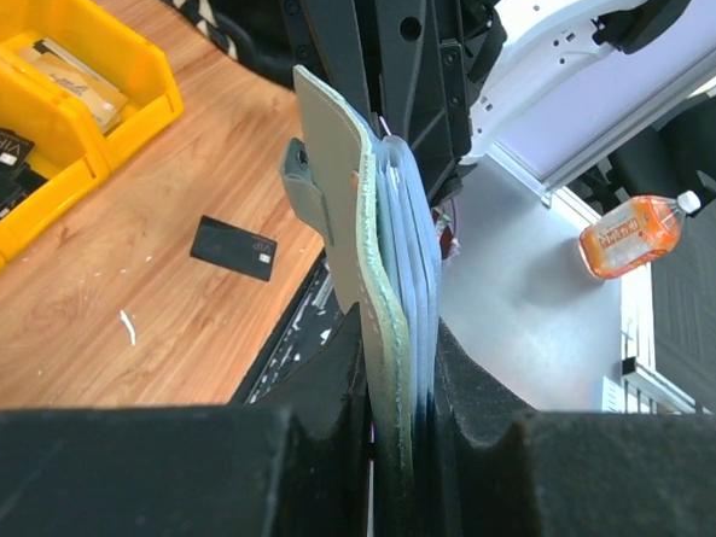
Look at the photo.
Planning a pinch grasp: is the black card at column 231, row 247 narrower than the 0.1 m finger gap?
yes
Can u tell how long the orange bottle at column 635, row 234 is
0.202 m
Can the hand, opened 0.04 m, get around the orange bottle at column 635, row 234?
no
Please tell me the depth of the black card at column 231, row 247 as seen from the camera.
0.552 m
Figure out the length of the black card at column 231, row 247.
0.083 m
